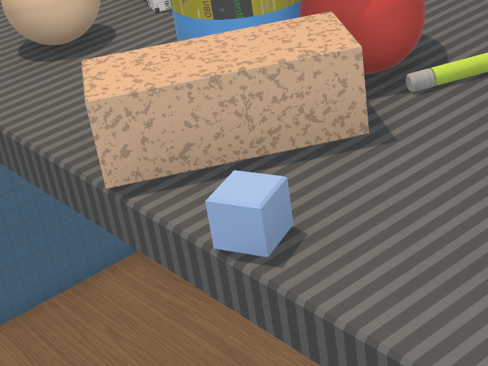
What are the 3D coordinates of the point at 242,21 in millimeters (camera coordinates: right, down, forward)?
(-1, -91, 548)

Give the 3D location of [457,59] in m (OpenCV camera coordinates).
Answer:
(0.122, -0.071, 0.554)

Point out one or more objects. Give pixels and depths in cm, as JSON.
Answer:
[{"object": "box", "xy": [225, 97], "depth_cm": 46.5}]

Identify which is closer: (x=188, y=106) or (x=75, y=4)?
(x=188, y=106)

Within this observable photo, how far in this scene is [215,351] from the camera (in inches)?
57.17

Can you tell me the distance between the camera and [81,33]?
65.9 centimetres

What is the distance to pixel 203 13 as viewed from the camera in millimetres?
552

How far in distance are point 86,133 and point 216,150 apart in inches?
3.76

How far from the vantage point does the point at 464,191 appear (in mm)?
428

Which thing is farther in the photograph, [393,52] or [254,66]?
[393,52]

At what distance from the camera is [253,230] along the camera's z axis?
39.9cm

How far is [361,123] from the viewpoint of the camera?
48.5 centimetres

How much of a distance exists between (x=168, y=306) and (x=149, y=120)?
1.130 meters

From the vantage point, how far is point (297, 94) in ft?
1.544

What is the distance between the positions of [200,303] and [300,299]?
120.0 cm

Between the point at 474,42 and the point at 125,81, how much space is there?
8.79 inches

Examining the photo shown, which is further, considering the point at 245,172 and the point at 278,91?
the point at 278,91

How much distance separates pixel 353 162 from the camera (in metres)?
0.465
